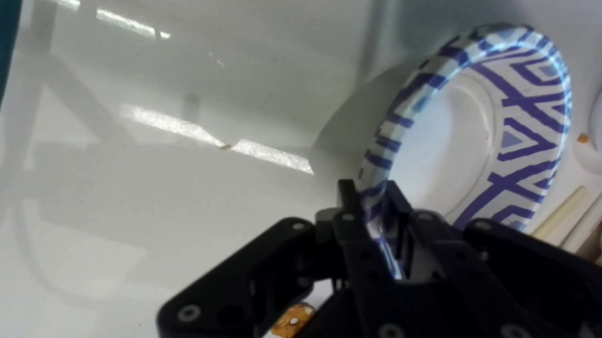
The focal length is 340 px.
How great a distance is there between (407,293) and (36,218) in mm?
205

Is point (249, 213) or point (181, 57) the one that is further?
point (249, 213)

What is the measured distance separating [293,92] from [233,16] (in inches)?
1.90

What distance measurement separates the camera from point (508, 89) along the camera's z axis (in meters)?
0.20

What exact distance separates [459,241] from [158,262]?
0.601 feet

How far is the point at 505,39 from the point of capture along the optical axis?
14.8 centimetres

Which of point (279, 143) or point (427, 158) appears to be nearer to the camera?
point (279, 143)

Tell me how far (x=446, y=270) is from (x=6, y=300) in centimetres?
25.5

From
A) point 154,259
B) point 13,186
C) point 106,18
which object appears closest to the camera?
point 106,18

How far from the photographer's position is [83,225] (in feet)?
0.66

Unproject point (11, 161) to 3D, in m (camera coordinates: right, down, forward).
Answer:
(-0.151, -0.004, 0.179)

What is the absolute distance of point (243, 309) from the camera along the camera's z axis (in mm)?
85

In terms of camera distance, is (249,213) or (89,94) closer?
(89,94)

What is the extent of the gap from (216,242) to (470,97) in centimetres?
18.2

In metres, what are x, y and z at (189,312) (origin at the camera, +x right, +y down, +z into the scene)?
(-0.027, 0.034, 0.082)

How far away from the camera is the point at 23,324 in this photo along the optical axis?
0.720 feet

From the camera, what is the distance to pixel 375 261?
95mm

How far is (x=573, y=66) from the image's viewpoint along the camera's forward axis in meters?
0.22

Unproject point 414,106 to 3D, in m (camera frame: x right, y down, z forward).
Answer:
(0.046, -0.026, 0.143)

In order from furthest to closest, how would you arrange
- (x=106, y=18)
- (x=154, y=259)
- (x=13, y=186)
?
(x=154, y=259)
(x=13, y=186)
(x=106, y=18)

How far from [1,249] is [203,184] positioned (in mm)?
120

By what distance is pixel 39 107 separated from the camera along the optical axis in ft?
0.56

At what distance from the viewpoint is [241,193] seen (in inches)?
8.24
